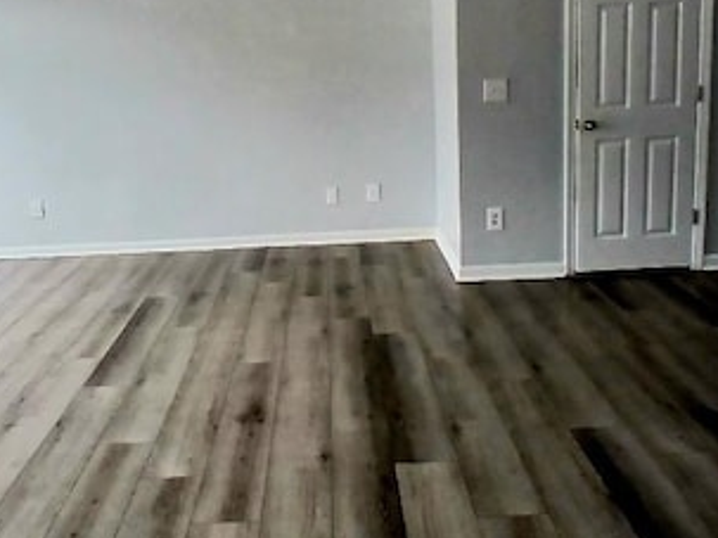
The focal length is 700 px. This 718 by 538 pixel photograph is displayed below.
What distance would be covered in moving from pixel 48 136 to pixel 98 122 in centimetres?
38

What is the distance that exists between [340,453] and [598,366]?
1307 millimetres

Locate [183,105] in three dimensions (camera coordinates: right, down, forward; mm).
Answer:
(-1266, -1193, 4885)

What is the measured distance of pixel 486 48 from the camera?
396 cm

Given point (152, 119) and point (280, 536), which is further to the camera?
point (152, 119)

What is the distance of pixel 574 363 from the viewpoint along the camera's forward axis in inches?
129

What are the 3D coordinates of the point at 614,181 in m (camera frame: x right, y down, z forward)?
(1.52, -0.55, 4.22)

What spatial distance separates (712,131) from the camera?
4162 millimetres

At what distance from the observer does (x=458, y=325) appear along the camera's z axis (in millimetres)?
3736

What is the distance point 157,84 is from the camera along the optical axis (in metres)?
4.84

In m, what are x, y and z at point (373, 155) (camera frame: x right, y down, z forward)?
(0.10, -0.85, 5.03)

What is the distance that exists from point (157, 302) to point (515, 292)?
2106 mm

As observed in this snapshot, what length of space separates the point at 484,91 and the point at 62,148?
9.97ft

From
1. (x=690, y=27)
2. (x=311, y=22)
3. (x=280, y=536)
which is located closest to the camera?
(x=280, y=536)

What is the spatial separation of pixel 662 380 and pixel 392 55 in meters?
2.81

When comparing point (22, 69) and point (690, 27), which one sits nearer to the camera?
point (690, 27)

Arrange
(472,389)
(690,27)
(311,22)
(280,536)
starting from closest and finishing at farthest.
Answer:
1. (280,536)
2. (472,389)
3. (690,27)
4. (311,22)

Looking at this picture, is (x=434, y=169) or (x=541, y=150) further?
(x=434, y=169)

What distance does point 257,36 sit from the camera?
4765 millimetres

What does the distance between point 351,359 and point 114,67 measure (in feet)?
9.45

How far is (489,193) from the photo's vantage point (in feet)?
13.9

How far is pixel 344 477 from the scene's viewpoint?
2501mm

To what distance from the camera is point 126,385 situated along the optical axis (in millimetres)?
3198
